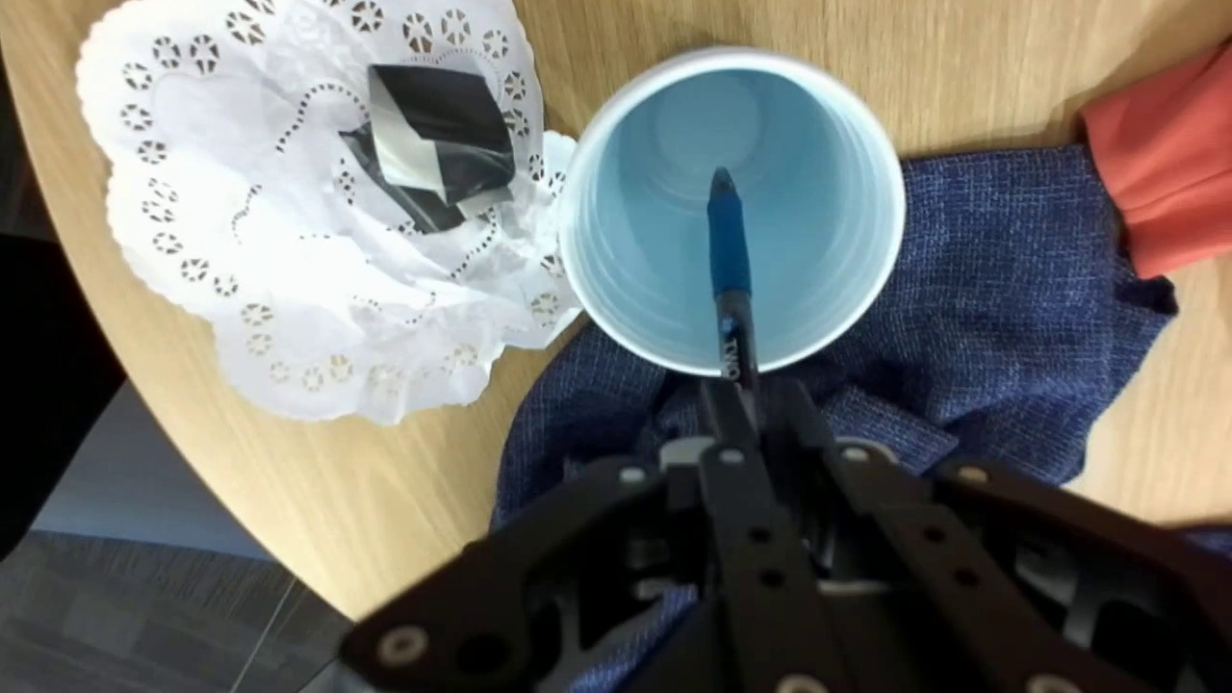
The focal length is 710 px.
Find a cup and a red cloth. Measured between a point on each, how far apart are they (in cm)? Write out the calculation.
Cup: pixel (742, 109), depth ≈ 28.0 cm
Red cloth: pixel (1161, 123), depth ≈ 28.8 cm
Gap in the image plane ≈ 17.2 cm
Depth gap = 28.8 - 28.0 = 0.8 cm
Distance = sqrt(gap in the image plane^2 + depth gap^2) = sqrt(17.2^2 + 0.8^2) = 17.2 cm
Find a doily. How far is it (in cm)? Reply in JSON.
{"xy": [366, 311], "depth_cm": 33.5}
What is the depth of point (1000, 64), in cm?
29.3
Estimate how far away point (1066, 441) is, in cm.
35.7
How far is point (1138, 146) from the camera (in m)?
0.29
